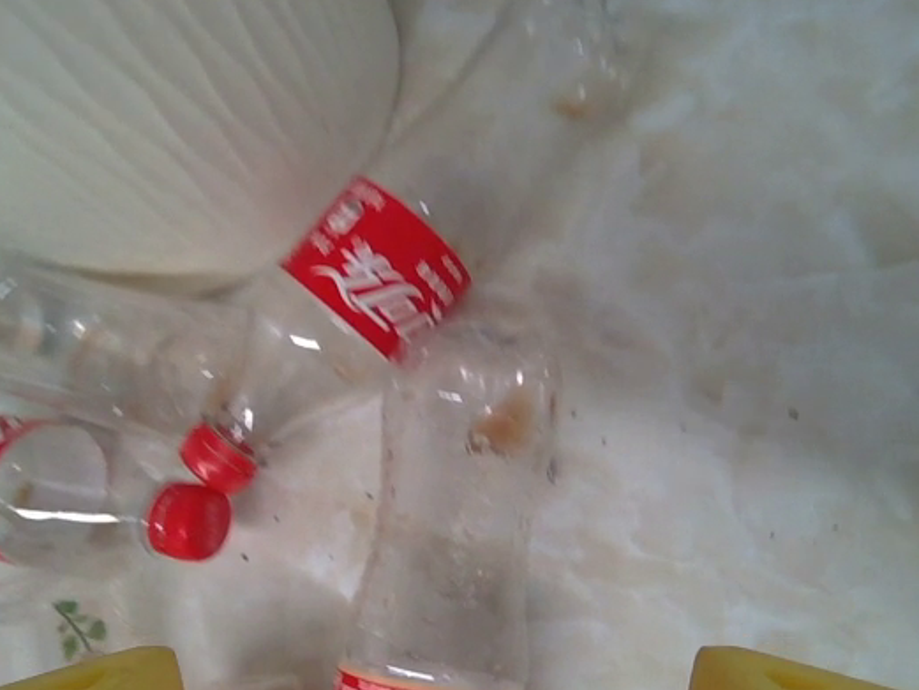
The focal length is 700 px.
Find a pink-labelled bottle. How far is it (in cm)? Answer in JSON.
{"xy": [450, 572], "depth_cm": 26.5}
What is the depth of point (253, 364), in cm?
26.6
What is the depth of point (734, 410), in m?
0.251
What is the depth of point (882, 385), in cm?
23.8
